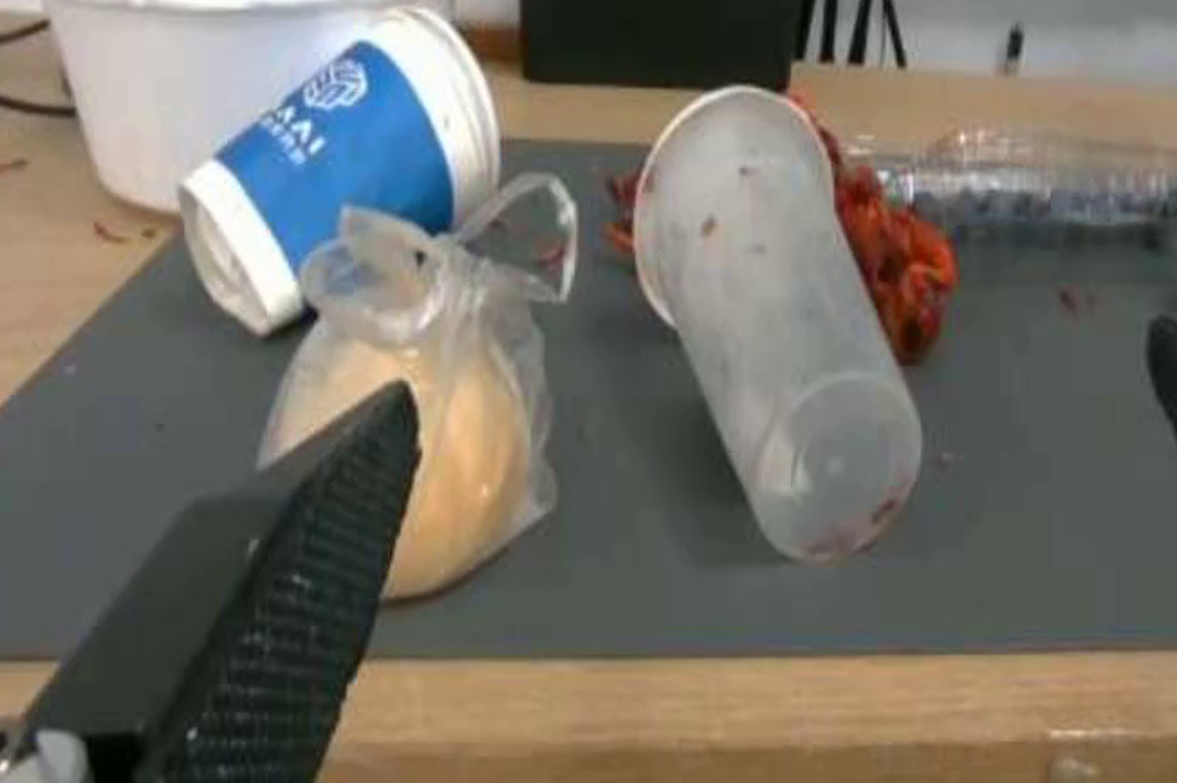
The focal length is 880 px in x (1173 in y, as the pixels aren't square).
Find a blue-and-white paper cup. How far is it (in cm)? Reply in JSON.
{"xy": [389, 128], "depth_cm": 39.2}
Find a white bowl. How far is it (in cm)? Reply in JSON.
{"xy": [183, 29], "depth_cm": 40.4}
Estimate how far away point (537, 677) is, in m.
0.241
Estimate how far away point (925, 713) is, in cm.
24.0
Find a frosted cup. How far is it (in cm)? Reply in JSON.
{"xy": [748, 269], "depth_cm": 29.9}
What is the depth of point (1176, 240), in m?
0.520
